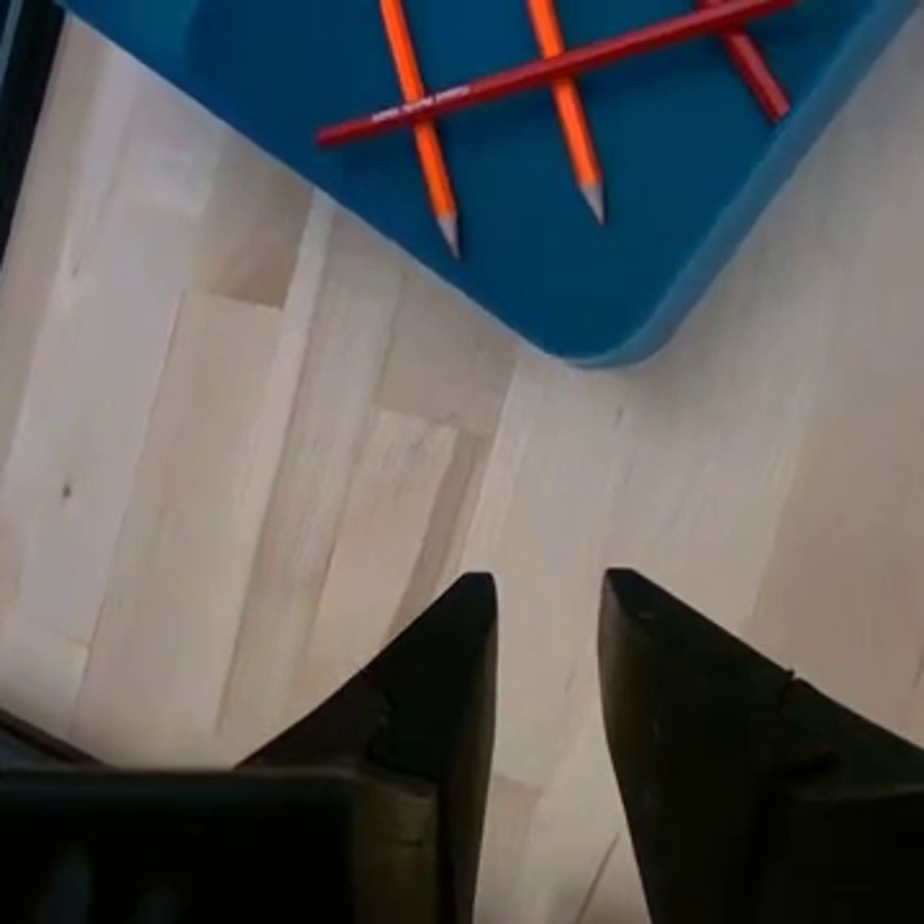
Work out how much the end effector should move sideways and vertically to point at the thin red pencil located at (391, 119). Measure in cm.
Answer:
3.8 left / 7.1 up
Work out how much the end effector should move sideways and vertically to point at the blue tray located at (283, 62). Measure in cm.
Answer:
8.3 left / 9.4 up
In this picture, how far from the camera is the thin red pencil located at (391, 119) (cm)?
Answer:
28.8
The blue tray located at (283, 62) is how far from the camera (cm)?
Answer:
31.8
